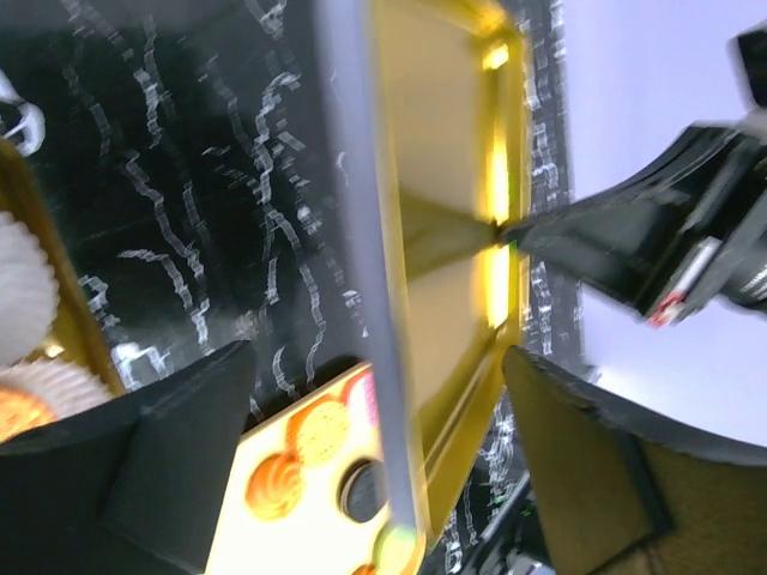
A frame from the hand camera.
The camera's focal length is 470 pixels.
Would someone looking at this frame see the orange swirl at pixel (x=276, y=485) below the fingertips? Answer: yes
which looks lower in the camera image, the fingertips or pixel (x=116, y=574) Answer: pixel (x=116, y=574)
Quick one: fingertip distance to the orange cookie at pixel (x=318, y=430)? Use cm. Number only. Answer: 18.2
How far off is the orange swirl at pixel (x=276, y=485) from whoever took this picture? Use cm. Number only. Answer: 28.8
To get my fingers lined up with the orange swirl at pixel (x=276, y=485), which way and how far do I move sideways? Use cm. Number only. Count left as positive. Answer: 6.6
